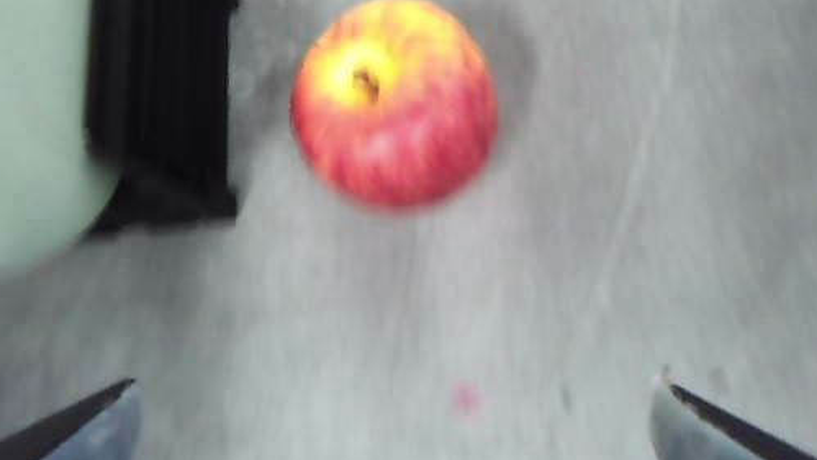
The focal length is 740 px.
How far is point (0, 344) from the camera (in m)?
0.350
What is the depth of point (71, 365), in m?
0.336
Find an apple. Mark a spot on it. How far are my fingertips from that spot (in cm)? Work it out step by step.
Where the fingertips would meet: at (405, 398), depth ≈ 13.4 cm
Apple: at (395, 100), depth ≈ 25.0 cm
Ahead = object depth - fingertip depth = 25.0 - 13.4 = 11.6 cm
Right of the fingertips ≈ -0.4 cm
Down from the fingertips ≈ -7.9 cm
Total distance = sqrt(ahead^2 + right^2 + down^2) = sqrt(11.6^2 + (-0.4)^2 + (-7.9)^2) = 14.0 cm
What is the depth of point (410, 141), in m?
0.250
